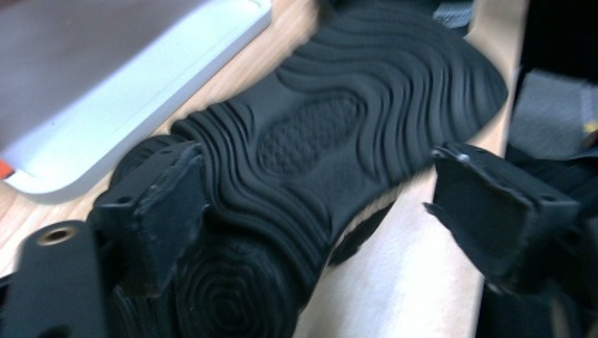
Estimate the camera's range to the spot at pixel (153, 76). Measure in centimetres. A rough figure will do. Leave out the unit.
22

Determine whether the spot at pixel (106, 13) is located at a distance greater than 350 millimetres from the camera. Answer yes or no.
no

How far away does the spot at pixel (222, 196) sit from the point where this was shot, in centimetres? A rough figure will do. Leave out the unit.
10

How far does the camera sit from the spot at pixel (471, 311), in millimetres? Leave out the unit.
150

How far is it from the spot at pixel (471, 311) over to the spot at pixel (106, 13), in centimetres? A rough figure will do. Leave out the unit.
34

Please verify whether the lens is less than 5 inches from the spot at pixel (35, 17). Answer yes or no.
no

